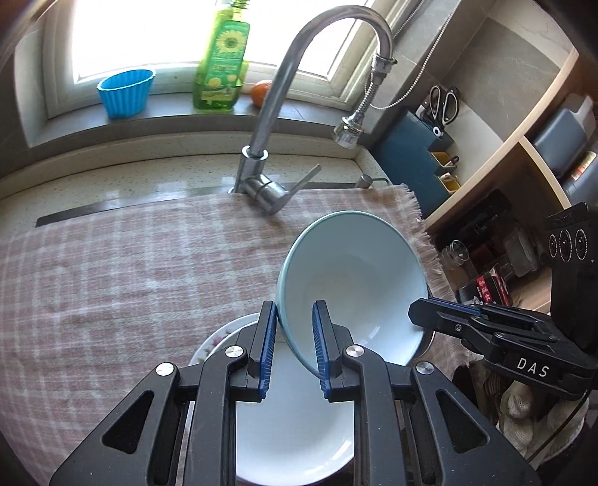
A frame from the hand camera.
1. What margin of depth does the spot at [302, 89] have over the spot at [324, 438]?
That's about 30.2 cm.
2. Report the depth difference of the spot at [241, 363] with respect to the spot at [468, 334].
Close to -2.6 cm.
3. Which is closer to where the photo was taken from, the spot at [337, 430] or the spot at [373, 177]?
The spot at [337, 430].
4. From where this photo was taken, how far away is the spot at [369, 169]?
I'd say 54.4 cm.
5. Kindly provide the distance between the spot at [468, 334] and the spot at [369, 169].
Somewhere around 51.8 cm.
